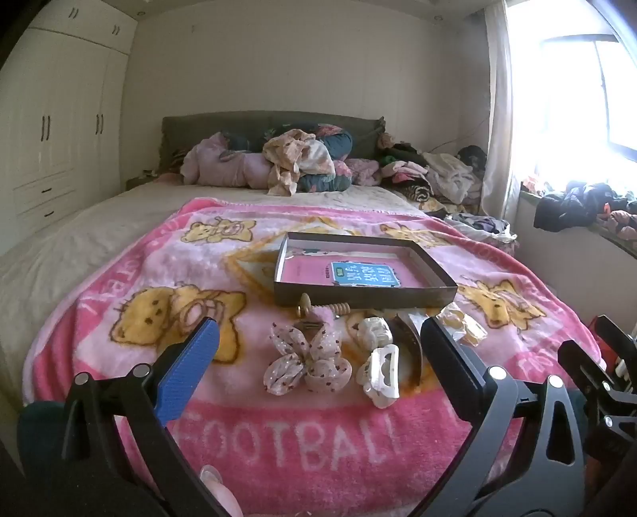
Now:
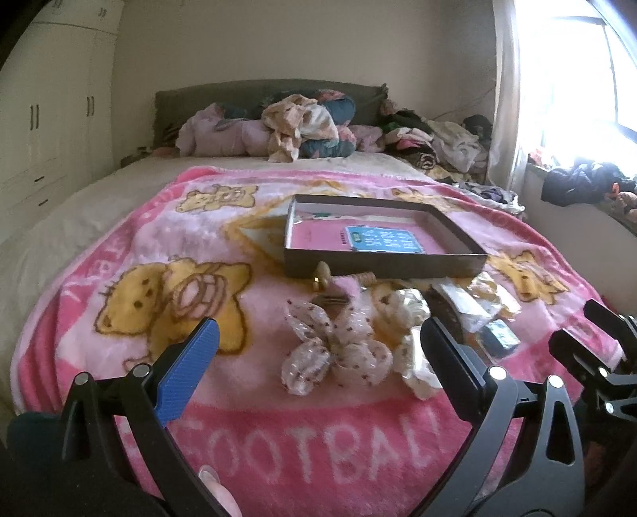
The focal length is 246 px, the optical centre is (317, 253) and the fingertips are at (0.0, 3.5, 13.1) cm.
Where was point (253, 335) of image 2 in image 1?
[244, 350]
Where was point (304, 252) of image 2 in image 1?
[291, 285]
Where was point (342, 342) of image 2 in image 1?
[314, 357]
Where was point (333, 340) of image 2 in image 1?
[307, 356]
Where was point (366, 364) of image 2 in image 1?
[330, 374]
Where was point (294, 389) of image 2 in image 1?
[273, 390]
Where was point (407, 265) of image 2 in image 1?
[382, 297]
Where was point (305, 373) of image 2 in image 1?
[283, 379]
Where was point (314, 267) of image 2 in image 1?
[299, 297]
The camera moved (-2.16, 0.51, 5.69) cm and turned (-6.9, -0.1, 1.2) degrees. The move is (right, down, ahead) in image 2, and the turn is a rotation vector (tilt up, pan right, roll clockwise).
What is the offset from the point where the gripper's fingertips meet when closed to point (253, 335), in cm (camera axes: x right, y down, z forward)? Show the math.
Same point in image 1: (244, 350)
Lens distortion: too large to triangulate
Estimated depth ≈ 21.6 cm
Right of the camera ≈ -6.0 cm
Down from the camera ≈ 7.8 cm
From the fingertips = (right, down, depth) - fingertips = (-6.0, 7.8, 21.6) - (0.0, 3.5, 13.1) = (-6.0, 4.3, 8.5) cm
Between the fingers? no
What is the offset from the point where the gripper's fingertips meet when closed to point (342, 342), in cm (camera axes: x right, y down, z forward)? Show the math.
Same point in image 1: (314, 357)
Lens distortion: small
Corrected for the turn = (314, 357) rotated by (6.9, 0.1, -1.2) degrees = (316, 324)
Shift in x = 316 - 342 = -26 px
Pixels from centre = 316 - 317 = -1 px
Depth = (focal length * move right - pixels from centre * move ahead) / shift = (246 * (-2.16) - (-1) * 5.69) / (-26) = (-531.36 - (-5.69)) / (-26) = -525.67 / (-26) = 20.2 cm
Right of the camera ≈ 2.1 cm
Down from the camera ≈ 7.7 cm
From the fingertips = (right, down, depth) - fingertips = (2.1, 7.7, 20.2) - (0.0, 3.5, 13.1) = (2.1, 4.2, 7.1) cm
Between the fingers? no
